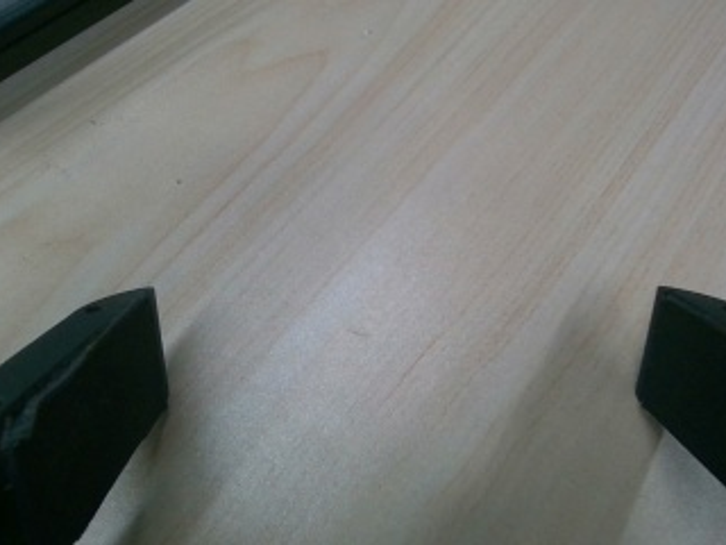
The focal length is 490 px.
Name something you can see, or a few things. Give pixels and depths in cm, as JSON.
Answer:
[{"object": "bare wooden table", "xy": [416, 205], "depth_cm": 14.4}]

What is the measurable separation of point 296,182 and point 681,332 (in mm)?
105

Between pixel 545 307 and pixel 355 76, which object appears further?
pixel 355 76

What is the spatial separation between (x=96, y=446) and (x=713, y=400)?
0.09m

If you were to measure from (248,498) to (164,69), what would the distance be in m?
0.15

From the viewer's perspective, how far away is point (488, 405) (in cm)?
11.6

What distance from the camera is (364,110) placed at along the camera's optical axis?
6.40 inches

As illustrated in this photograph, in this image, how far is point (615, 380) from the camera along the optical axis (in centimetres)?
11.9

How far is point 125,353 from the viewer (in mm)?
74

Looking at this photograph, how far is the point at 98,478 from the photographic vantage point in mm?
69

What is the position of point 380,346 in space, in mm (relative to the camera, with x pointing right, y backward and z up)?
(4, -123, -18)

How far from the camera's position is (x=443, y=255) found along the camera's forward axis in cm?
13.6

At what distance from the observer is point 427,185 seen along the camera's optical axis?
0.483ft

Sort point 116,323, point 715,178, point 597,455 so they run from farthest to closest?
point 715,178
point 597,455
point 116,323

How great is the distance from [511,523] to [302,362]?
0.190 feet

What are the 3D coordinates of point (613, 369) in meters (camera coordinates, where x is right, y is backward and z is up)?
(0.061, -0.120, -0.023)

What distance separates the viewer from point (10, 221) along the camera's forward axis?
141mm

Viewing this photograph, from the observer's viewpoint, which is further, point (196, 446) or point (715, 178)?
point (715, 178)
